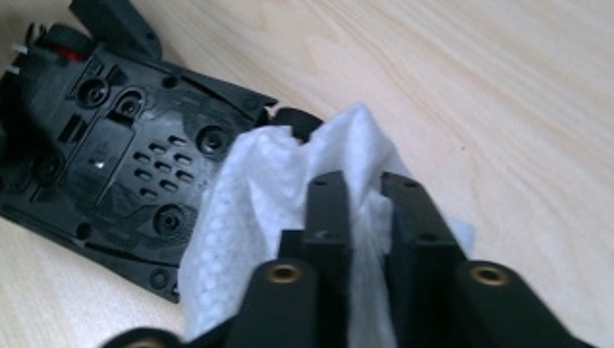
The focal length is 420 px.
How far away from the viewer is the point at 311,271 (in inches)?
2.61

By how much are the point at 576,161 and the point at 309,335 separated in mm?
145

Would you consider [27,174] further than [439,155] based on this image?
No

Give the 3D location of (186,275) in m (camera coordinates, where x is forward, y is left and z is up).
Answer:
(0.094, 0.027, -0.023)

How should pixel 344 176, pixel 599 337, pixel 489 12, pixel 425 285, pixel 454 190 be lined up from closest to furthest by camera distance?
pixel 425 285 < pixel 344 176 < pixel 599 337 < pixel 454 190 < pixel 489 12

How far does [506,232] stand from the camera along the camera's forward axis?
0.141 metres

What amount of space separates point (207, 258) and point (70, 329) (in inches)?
2.98

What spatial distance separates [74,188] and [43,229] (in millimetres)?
16

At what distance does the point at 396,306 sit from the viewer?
76mm

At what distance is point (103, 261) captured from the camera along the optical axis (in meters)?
0.129

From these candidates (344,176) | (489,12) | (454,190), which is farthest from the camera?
(489,12)

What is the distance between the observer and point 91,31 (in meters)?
0.164

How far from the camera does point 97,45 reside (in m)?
0.148

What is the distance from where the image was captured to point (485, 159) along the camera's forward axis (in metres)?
0.158

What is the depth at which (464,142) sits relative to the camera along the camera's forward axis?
0.533 ft

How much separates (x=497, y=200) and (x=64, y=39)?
0.531ft

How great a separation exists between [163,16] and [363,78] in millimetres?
113

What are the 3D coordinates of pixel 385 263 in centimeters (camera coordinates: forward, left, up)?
(8.5, -1.6, -1.8)

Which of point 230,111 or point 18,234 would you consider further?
point 18,234

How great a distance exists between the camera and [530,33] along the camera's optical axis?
19.3cm

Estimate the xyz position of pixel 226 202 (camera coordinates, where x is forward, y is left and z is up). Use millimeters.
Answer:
(98, 18, -7)

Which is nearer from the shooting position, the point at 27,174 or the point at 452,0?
the point at 27,174
